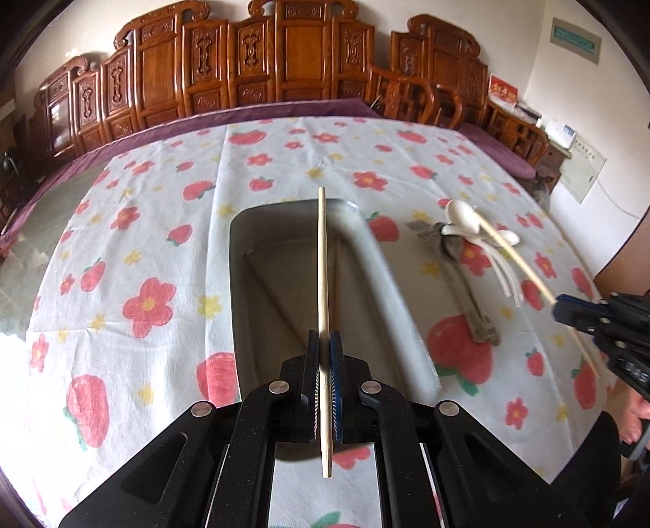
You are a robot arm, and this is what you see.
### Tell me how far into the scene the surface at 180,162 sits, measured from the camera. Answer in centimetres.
37.8 centimetres

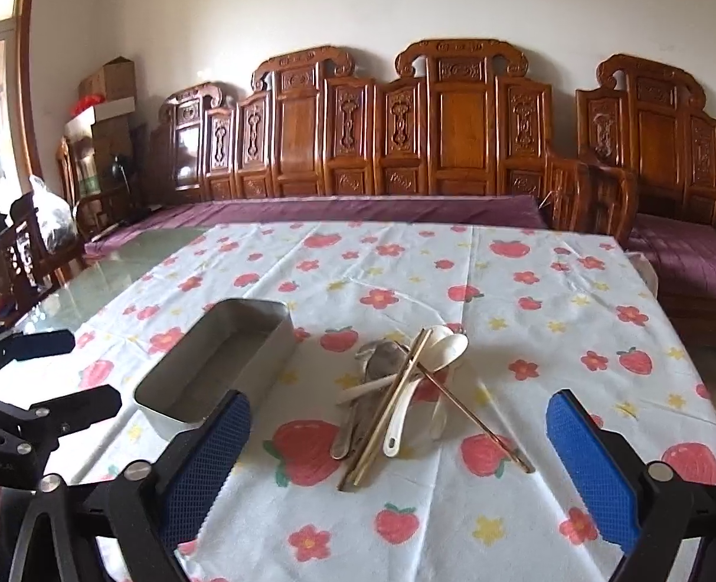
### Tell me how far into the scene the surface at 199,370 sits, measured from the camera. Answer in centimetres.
43.7 centimetres

